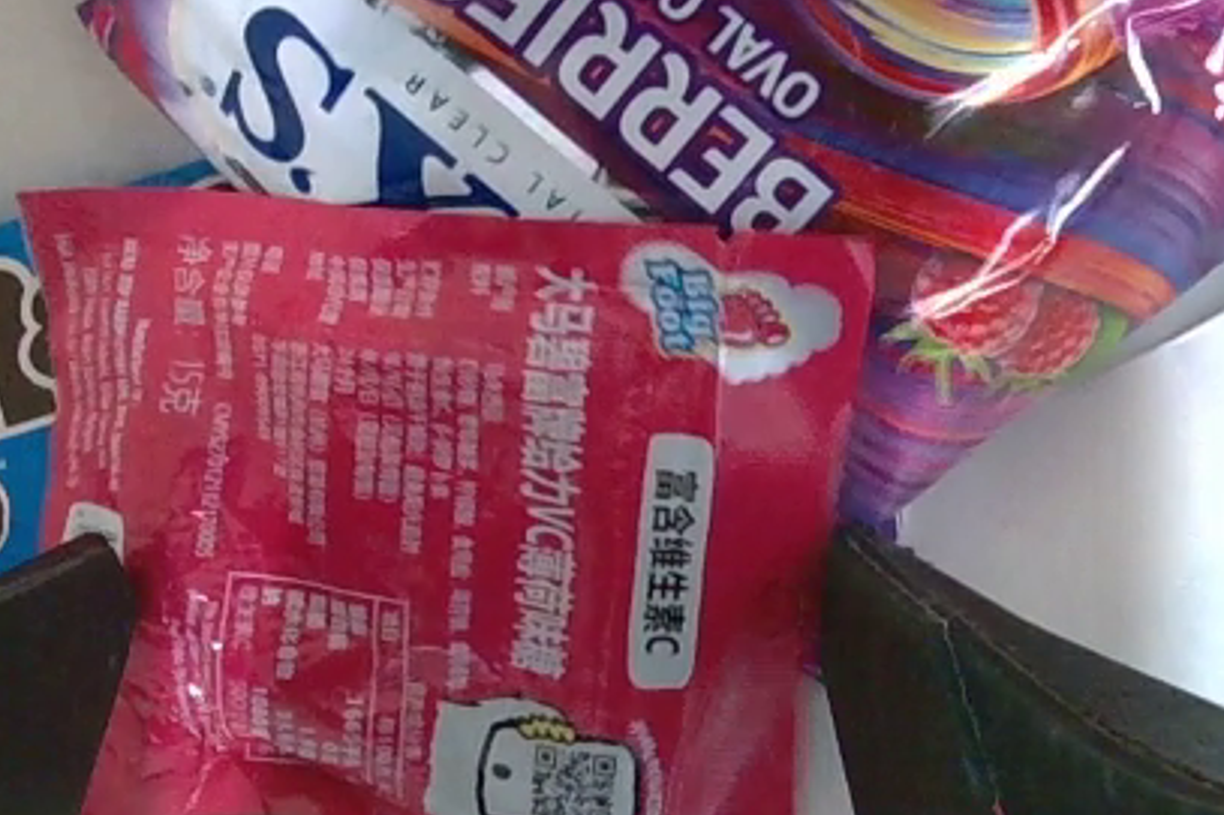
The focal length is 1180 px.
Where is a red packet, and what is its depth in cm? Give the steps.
Position in the image: (455, 515)
Opposite edges: (50, 527), (814, 595)
Size in the image = sqrt((814 - 50)^2 + (595 - 527)^2) = 767 px
Physical size ≈ 9.3 cm
Distance = focal length * physical size / size in the image = 1180 * 9.3 / 767 = 14.3 cm
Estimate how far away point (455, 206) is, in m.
0.128
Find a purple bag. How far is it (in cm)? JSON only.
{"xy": [849, 7], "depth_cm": 11.7}
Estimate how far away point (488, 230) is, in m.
0.126
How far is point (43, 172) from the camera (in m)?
0.195
